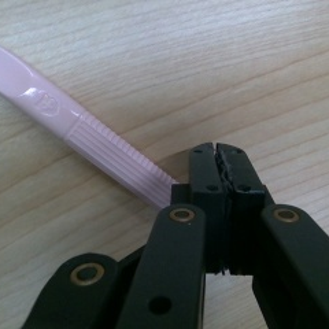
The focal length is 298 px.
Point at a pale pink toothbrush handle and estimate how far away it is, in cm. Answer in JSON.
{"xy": [52, 114], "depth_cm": 9.3}
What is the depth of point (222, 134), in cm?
11.2
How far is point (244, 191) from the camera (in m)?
0.077
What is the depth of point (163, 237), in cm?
6.5
